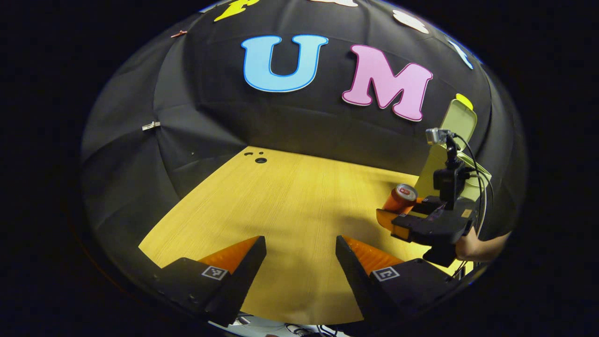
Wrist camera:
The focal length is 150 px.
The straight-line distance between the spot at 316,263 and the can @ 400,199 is 25 cm.
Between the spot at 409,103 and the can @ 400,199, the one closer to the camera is the can @ 400,199.
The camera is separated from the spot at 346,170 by 67 cm.
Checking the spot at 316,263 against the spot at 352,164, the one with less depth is the spot at 316,263.
